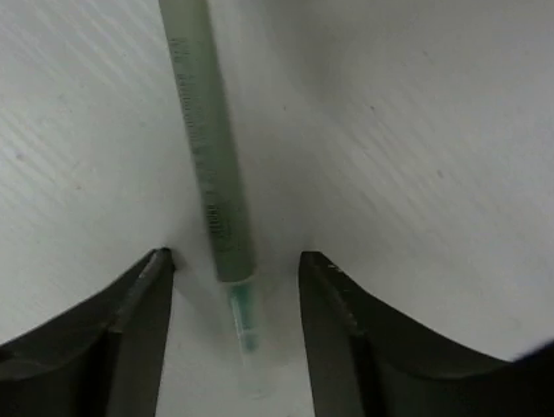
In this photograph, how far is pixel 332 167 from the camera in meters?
0.143

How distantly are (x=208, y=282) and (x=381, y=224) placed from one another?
53mm

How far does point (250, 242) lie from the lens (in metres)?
0.149

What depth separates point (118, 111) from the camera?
0.134m

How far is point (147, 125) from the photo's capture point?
0.446ft

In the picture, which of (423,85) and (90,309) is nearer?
(90,309)

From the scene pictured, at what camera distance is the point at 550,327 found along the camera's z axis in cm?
16.5

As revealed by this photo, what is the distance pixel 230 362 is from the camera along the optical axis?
0.163 meters

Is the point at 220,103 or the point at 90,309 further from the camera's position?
the point at 220,103

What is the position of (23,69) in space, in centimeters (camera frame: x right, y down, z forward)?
(-6.6, -3.6, 12.9)

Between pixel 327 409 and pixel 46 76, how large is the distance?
10.5 centimetres

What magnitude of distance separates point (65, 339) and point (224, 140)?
7.1 cm

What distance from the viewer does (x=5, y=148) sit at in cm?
13.6

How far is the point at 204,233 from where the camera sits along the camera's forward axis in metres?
0.148

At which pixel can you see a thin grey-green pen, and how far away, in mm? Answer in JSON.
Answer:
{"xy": [205, 125], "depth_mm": 135}

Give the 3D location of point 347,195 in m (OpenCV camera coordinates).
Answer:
(0.019, -0.004, 0.146)

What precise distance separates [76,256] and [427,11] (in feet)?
0.380

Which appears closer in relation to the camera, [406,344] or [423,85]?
[406,344]
